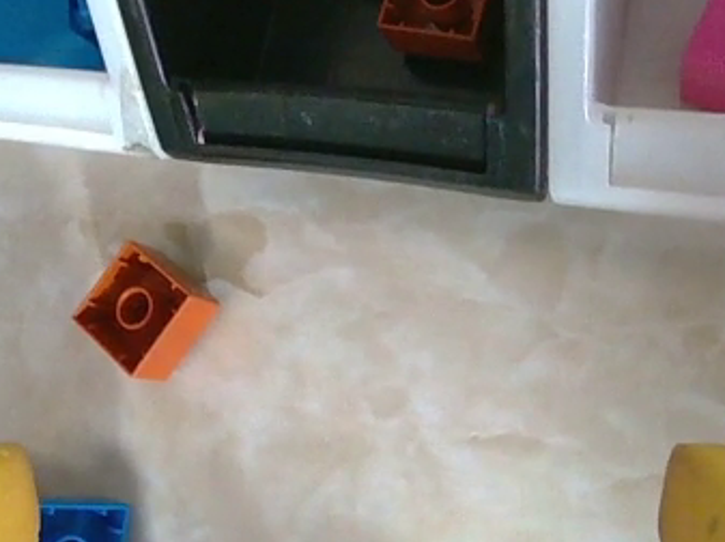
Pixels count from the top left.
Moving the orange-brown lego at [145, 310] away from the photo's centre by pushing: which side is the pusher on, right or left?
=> right
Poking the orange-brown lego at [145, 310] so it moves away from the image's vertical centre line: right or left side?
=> right
